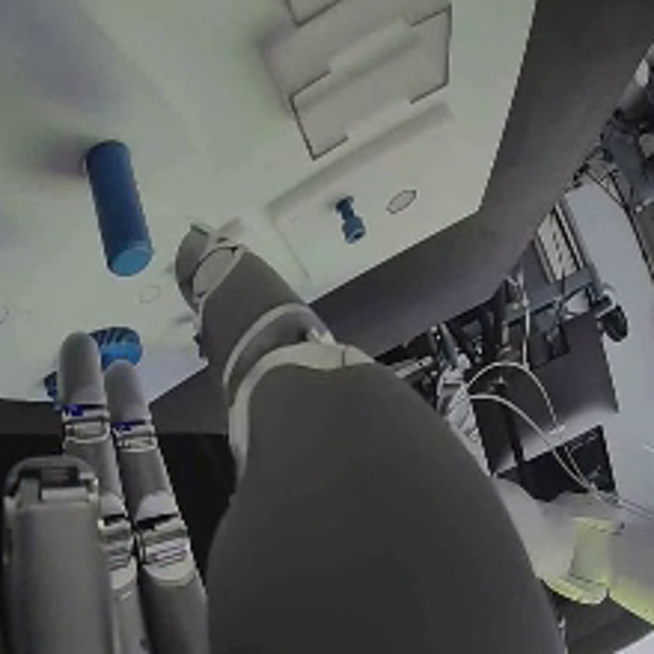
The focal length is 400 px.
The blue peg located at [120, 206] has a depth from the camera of twelve centimetres.
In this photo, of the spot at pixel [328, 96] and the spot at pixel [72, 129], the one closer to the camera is the spot at pixel [72, 129].
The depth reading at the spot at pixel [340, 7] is thirteen centimetres.
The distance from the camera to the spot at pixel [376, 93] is sixteen centimetres.
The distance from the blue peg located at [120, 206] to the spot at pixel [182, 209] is seven centimetres.
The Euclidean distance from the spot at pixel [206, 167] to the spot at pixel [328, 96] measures six centimetres.
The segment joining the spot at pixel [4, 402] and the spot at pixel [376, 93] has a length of thirty-two centimetres.
